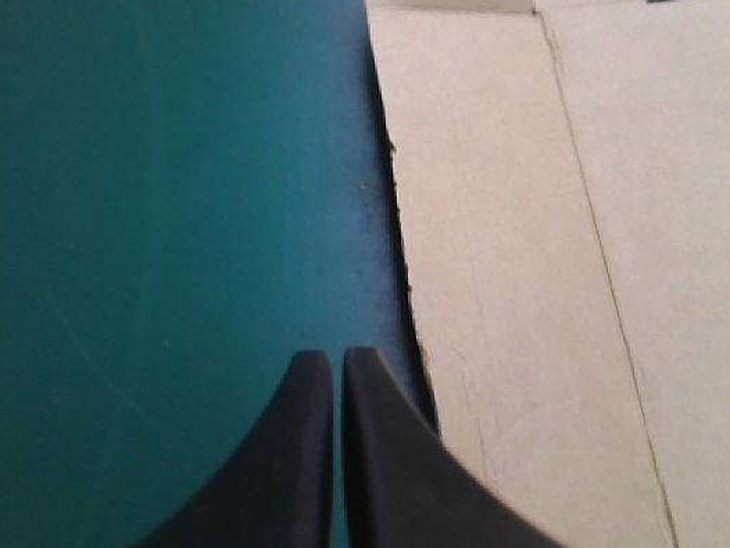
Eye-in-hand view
point column 206, row 447 distance to camera - 315 millimetres
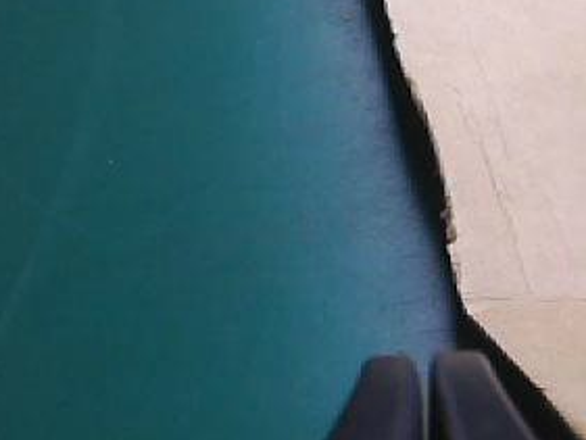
point column 345, row 315 distance to camera - 345 millimetres
